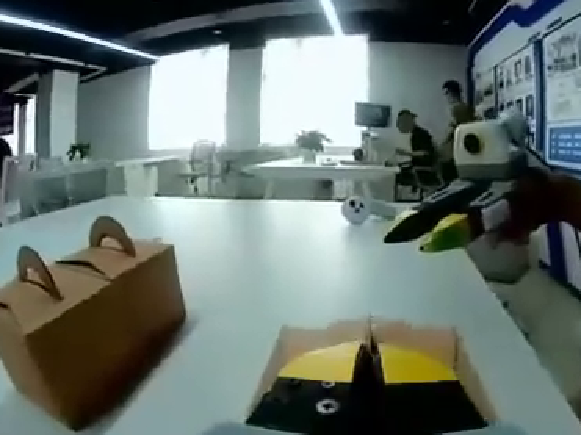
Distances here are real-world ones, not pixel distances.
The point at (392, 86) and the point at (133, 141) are 432.7 cm apart.
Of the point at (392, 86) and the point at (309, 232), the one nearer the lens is the point at (309, 232).
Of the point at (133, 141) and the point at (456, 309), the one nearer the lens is the point at (456, 309).
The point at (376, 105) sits 424.5 cm from the camera.
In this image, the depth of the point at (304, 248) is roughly 57.3 cm.
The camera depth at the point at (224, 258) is 52.1 cm.
